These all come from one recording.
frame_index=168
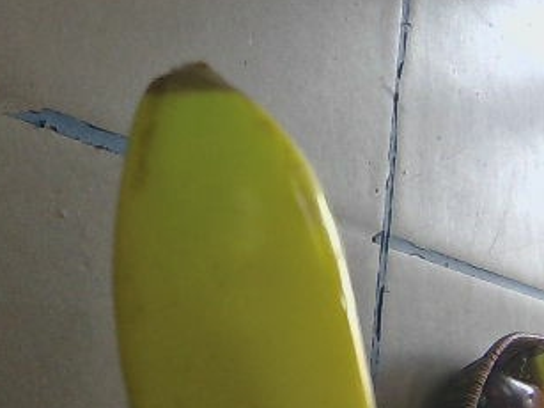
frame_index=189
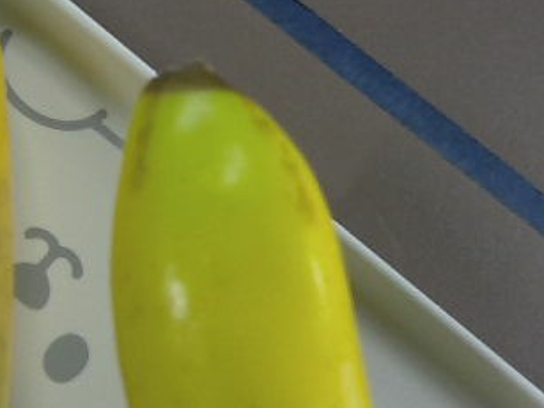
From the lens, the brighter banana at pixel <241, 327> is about 11.5cm away.
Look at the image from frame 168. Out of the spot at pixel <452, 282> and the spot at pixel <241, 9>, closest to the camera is the spot at pixel <241, 9>.
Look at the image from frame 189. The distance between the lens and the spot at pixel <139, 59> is 18.8cm.
